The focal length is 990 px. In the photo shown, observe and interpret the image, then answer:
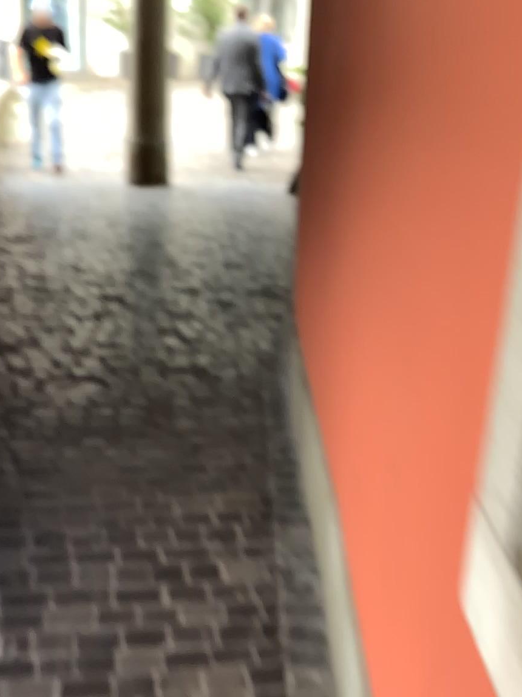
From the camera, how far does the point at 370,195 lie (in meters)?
2.33

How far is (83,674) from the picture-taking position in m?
2.10

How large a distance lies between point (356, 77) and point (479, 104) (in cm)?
145

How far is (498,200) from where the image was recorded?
1024mm

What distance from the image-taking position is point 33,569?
2.50 meters

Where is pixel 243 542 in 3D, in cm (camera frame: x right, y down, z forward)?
(-5, 54, 271)

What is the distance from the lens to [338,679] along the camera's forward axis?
209 centimetres

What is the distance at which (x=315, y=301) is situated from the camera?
286 cm

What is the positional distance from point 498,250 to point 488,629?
37cm

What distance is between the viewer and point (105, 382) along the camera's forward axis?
12.6 feet

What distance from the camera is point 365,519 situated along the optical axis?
1.91 meters

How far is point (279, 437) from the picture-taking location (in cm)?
344

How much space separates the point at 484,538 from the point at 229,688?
1.28m

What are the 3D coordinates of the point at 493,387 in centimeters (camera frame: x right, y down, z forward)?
(23, 4, 98)

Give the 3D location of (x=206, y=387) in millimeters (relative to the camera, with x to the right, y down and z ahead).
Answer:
(-214, 153, 3863)
